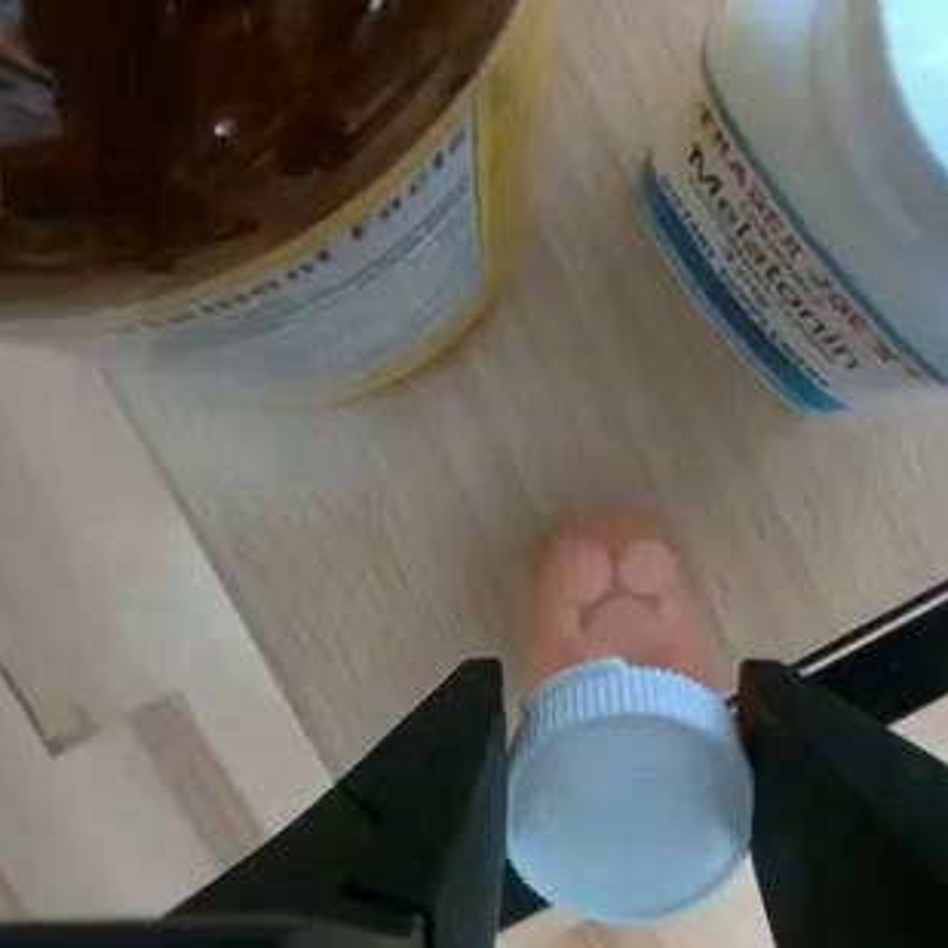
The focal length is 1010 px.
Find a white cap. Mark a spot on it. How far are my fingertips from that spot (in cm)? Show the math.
Where the fingertips would meet: pixel (648, 723), depth ≈ 10.9 cm
White cap: pixel (630, 765), depth ≈ 9.8 cm
Ahead = object depth - fingertip depth = 9.8 - 10.9 = -1.1 cm
Right of the fingertips ≈ -0.3 cm
Down from the fingertips ≈ 0.2 cm
Straight-line distance = sqrt(ahead^2 + right^2 + down^2) = sqrt((-1.1)^2 + (-0.3)^2 + 0.2^2) = 1.2 cm
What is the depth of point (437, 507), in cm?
15.8
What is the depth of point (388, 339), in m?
0.112
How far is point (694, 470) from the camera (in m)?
0.160
